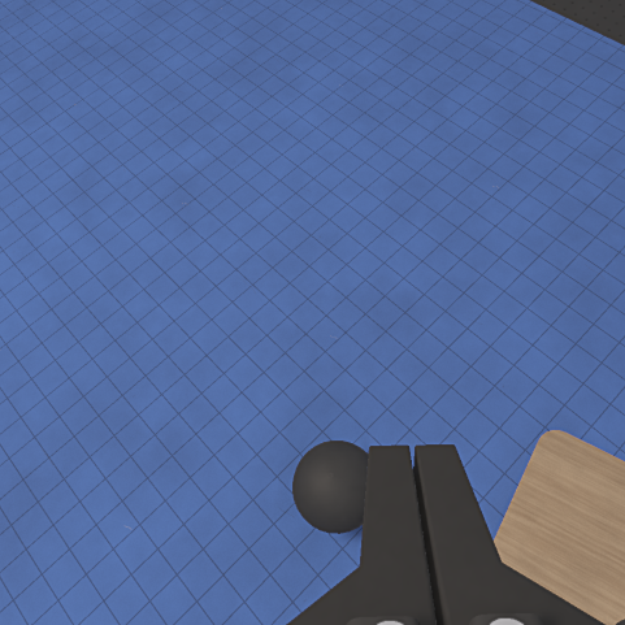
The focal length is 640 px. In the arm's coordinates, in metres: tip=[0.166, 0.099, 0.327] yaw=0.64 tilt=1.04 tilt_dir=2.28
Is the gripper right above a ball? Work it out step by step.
Ball: at (331, 486)
Where the gripper would land if lowered vertically: (420, 616)
Offset right in the picture ≈ -0.048 m
Offset up in the picture ≈ 0.067 m
Picture right, in the arm's axes = (cos(yaw), sin(yaw)) = (cos(0.64), sin(0.64)) = (0.802, 0.597)
Picture up, in the arm's axes = (-sin(yaw), cos(yaw)) = (-0.597, 0.802)
Move = offset right × picture right + offset up × picture up = -0.048 × (0.802, 0.597) + 0.067 × (-0.597, 0.802) = (-0.078, 0.025) m
Goal = tip + move = (0.166, 0.099) + (-0.078, 0.025) = (0.088, 0.124) m
Distance to move = √((-0.078)² + 0.025²) = 0.082 m
Lined up (within 0.02 m)? 0.082 ≥ 0.02, so no
